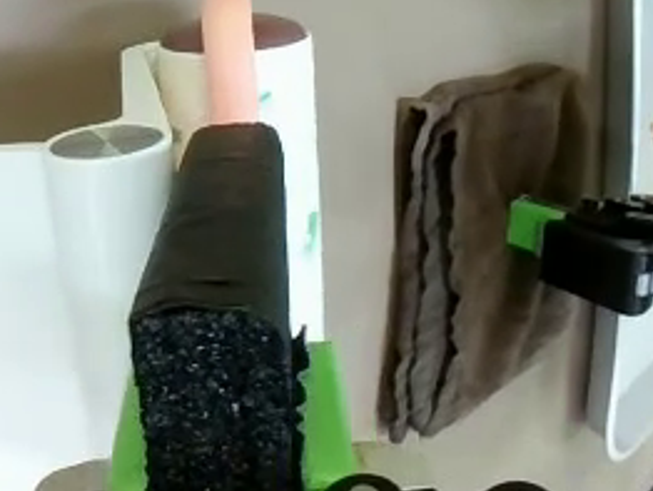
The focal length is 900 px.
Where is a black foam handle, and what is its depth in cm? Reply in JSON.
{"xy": [218, 257], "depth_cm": 12.0}
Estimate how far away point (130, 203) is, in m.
0.17
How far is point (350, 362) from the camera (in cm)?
37.4
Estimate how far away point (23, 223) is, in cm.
18.8
